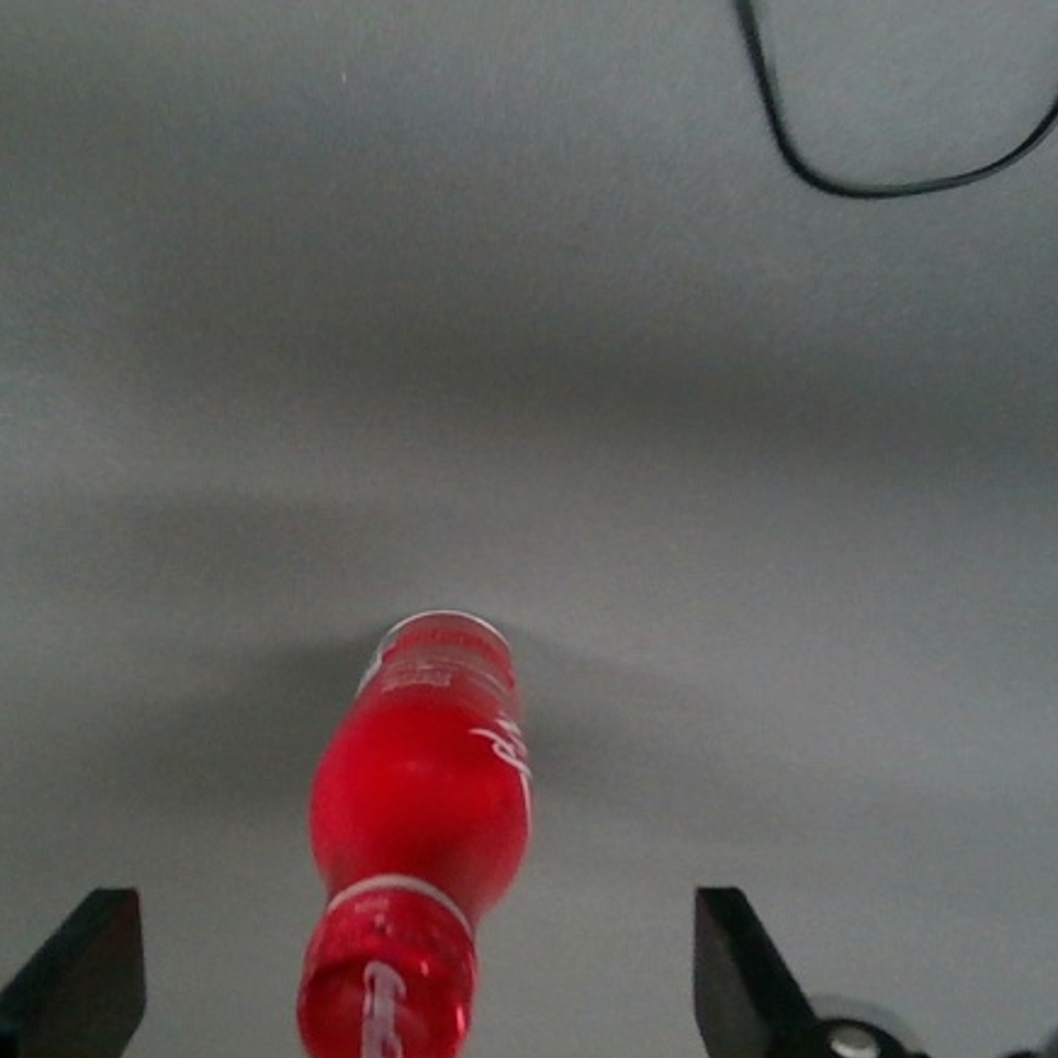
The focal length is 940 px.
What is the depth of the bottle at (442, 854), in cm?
19.3
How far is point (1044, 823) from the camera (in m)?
0.329
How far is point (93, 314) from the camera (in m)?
0.303
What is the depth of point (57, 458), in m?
0.311
